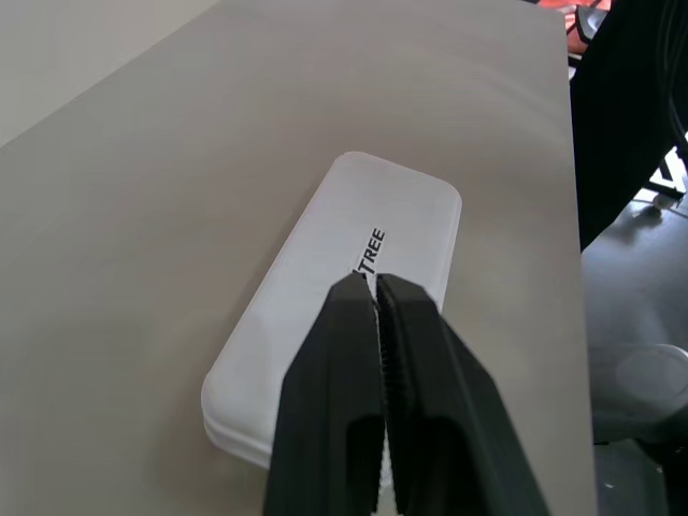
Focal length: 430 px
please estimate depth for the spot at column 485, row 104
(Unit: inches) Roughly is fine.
15
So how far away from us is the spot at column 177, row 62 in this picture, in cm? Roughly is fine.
36
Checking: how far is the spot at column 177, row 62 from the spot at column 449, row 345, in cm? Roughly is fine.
38
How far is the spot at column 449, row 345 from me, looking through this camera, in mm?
69
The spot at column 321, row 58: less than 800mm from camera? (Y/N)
Y.
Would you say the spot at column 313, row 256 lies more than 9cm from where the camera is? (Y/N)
Y.
